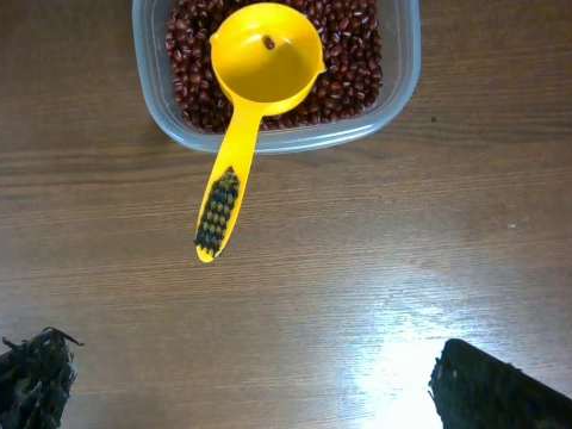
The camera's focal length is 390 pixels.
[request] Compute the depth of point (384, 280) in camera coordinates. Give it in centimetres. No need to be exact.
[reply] 32
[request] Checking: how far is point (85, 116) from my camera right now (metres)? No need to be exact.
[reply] 0.29
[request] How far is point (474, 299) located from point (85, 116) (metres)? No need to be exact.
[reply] 0.34
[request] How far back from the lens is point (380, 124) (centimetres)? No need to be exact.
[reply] 23
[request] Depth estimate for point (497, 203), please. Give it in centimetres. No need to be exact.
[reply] 31
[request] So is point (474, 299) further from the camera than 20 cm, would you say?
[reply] yes
